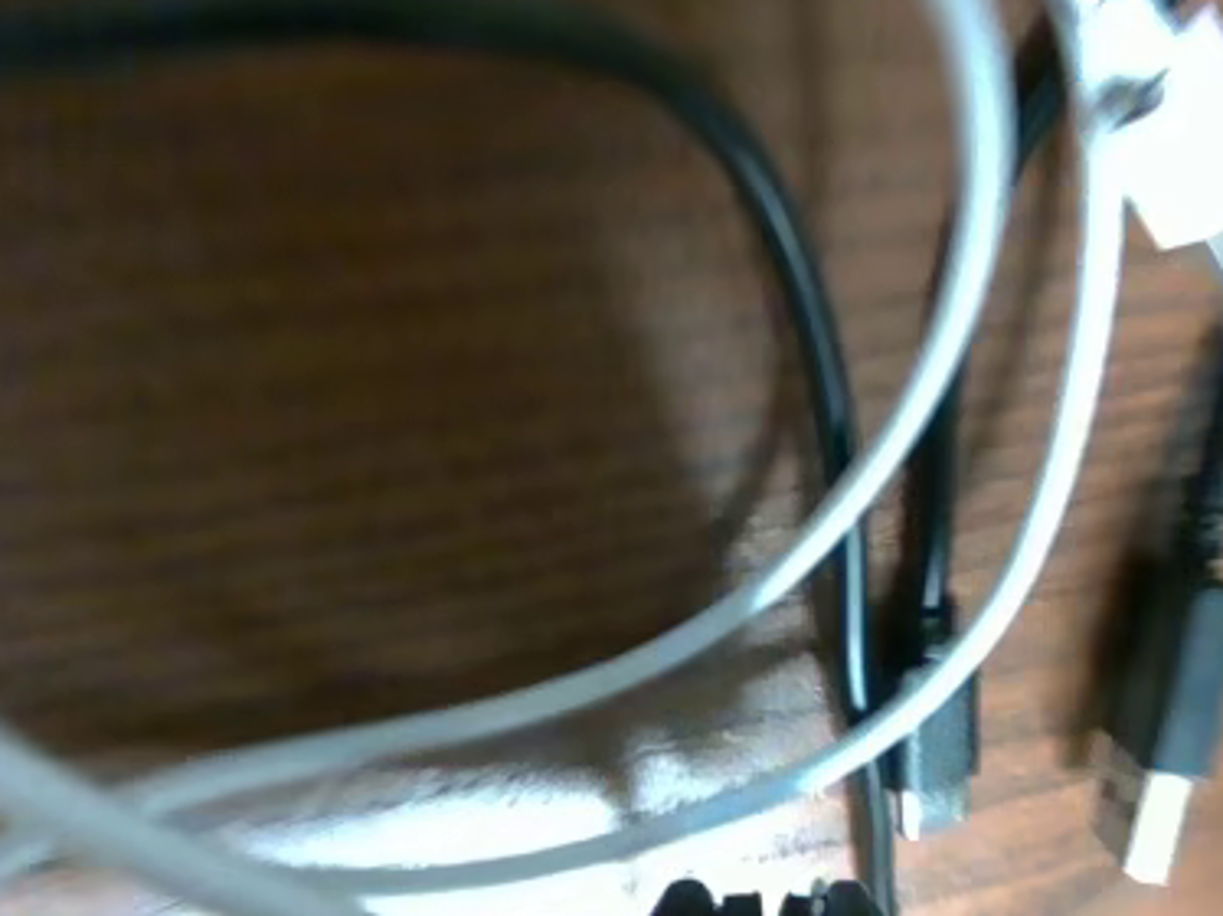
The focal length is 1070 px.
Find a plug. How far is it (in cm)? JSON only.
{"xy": [1188, 610], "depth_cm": 11.7}
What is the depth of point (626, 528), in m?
0.098
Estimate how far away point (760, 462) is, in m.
0.100
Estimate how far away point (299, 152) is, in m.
0.077
